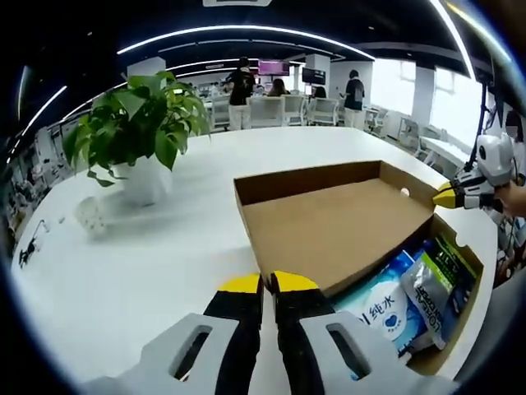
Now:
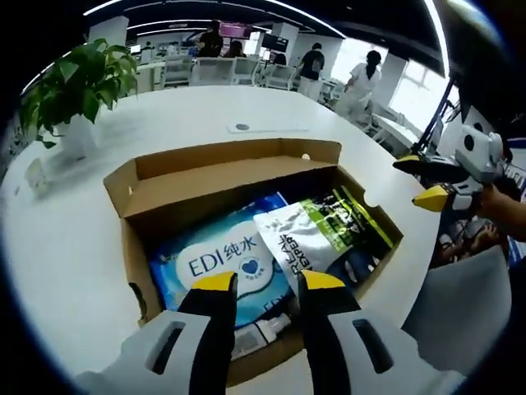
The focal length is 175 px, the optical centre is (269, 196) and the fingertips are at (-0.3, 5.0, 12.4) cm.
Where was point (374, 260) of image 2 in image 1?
[466, 292]
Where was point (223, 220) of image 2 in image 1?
[365, 285]
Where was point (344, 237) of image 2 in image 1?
[450, 279]
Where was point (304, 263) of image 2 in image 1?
[432, 308]
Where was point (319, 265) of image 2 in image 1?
[440, 306]
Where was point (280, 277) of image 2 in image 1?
[412, 324]
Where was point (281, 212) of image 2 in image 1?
[412, 269]
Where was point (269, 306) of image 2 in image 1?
[402, 348]
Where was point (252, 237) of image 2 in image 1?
[391, 295]
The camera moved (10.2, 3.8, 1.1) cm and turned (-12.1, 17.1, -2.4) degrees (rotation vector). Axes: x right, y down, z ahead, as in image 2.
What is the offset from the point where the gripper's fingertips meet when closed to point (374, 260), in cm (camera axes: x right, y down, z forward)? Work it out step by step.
Match in image 1: (466, 292)
Lens distortion: too large to triangulate
Estimated depth ≈ 17.1 cm
Right of the camera ≈ 12.6 cm
Down from the camera ≈ 7.6 cm
From the fingertips = (right, down, depth) − fingertips = (12.6, 7.6, 17.1) − (-0.3, 5.0, 12.4) = (12.9, 2.6, 4.7) cm
Between the fingers? no
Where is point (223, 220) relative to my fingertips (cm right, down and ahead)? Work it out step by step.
Match in image 1: (365, 285)
Lens distortion: too large to triangulate
Estimated depth ≈ 18.5 cm
Right of the camera ≈ -5.0 cm
Down from the camera ≈ 2.6 cm
From the fingertips = (right, down, depth) − fingertips = (-5.0, 2.6, 18.5) − (-0.3, 5.0, 12.4) = (-4.7, -2.4, 6.1) cm
Between the fingers? no
